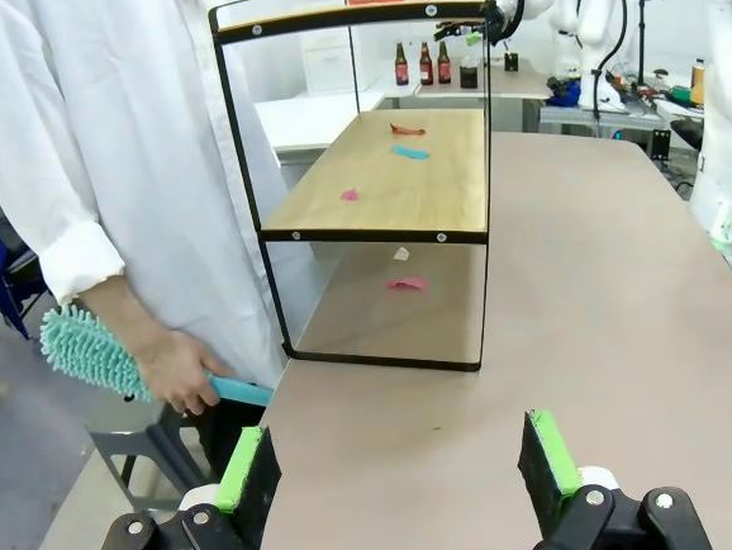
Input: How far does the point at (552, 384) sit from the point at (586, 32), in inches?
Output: 79.6 in
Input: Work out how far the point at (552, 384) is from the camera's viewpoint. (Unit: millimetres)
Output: 421 mm
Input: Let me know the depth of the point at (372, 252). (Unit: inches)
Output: 26.2 in
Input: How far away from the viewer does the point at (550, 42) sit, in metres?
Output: 2.927 m
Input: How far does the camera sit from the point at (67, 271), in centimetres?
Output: 44.7 cm
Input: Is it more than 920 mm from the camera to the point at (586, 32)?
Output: Yes
